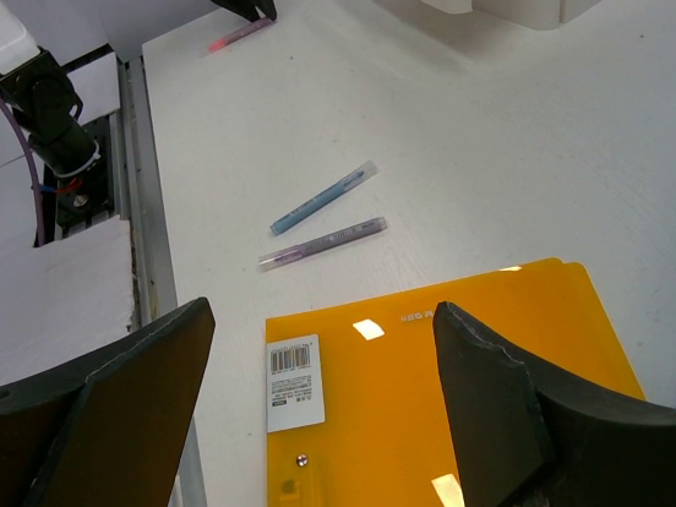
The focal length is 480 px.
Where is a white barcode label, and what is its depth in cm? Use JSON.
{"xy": [295, 382], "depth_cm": 35.1}
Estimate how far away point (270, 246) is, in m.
0.456
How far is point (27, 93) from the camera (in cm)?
51.4
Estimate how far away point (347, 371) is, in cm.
35.2
